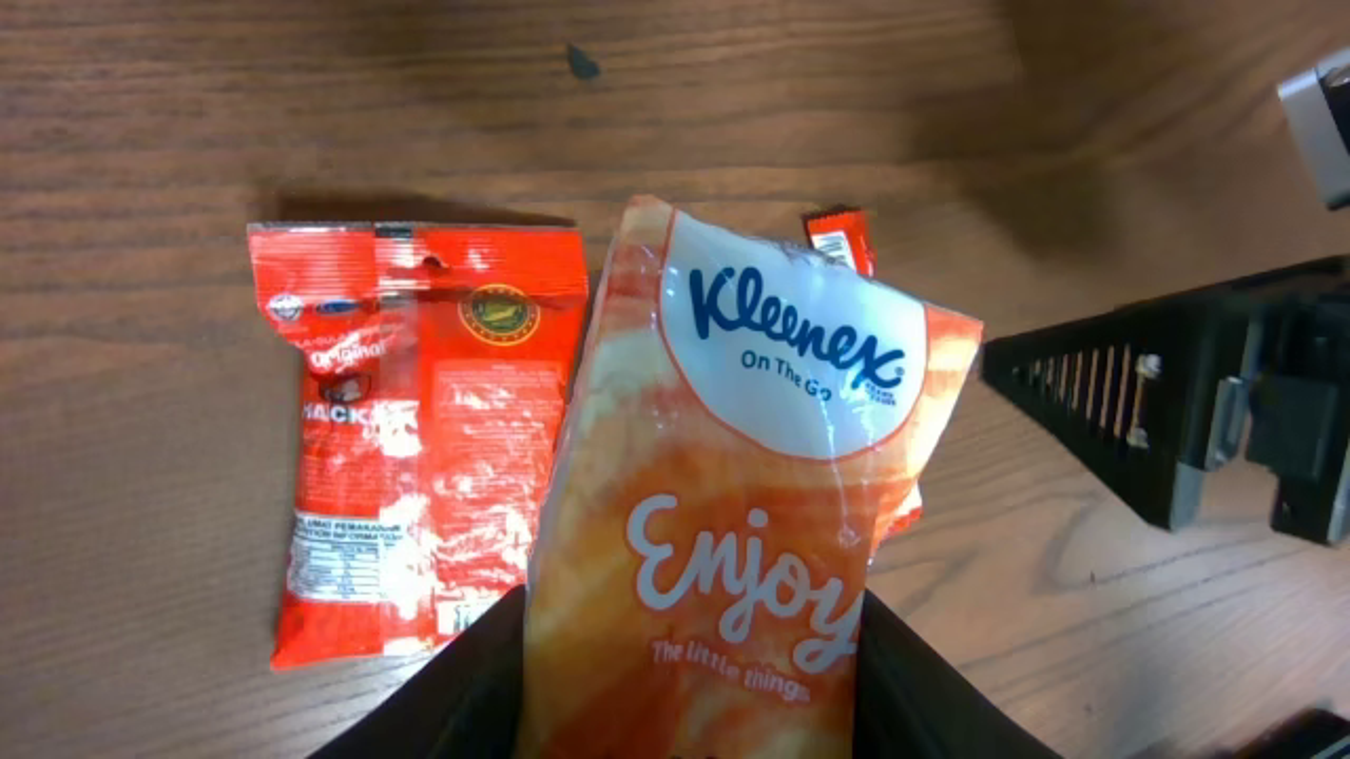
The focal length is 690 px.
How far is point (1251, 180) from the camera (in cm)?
40.5
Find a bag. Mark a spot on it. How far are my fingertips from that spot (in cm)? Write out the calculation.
Where the fingertips would meet: at (673, 622), depth ≈ 9.5 cm
Bag: at (770, 380), depth ≈ 8.1 cm
Forward = object depth - fingertip depth = 8.1 - 9.5 = -1.4 cm
Right of the fingertips ≈ 1.2 cm
Down from the fingertips ≈ -3.4 cm
Distance = sqrt(forward^2 + right^2 + down^2) = sqrt((-1.4)^2 + 1.2^2 + (-3.4)^2) = 3.9 cm
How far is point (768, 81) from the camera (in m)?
0.30
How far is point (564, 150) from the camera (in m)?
0.28
